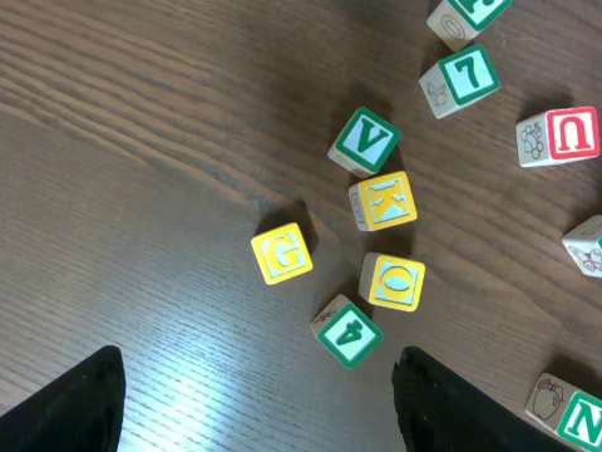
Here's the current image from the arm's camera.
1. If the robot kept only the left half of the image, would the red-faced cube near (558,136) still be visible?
no
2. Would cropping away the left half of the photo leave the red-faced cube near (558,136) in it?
yes
